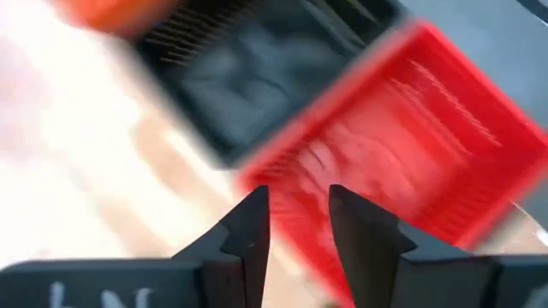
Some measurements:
camera proximity pixel (x=41, y=294) vs pixel (x=286, y=22)	Pixel (x=41, y=294)
sensor-to-pixel (x=190, y=95) distance	37.4 cm
pixel (x=86, y=101) distance from lens	37.7 cm
camera range to pixel (x=214, y=83)	37.6 cm
estimated depth of pixel (x=215, y=188)	35.1 cm
range to pixel (x=125, y=57)	38.7 cm
pixel (x=286, y=22) ↔ pixel (x=215, y=188) distance	25.0 cm
